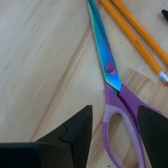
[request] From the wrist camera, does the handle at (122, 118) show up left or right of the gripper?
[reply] It's right for the handle at (122, 118).
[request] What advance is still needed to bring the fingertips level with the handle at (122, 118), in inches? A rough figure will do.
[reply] About 2in, forward only.
